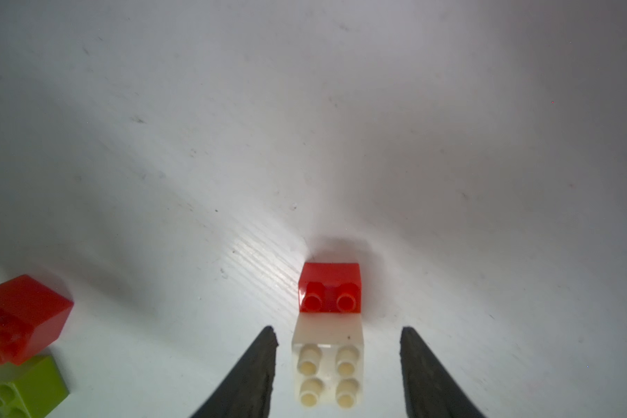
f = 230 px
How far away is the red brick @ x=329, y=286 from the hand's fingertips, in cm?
2.4 cm

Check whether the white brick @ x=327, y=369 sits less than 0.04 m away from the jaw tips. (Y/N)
Y

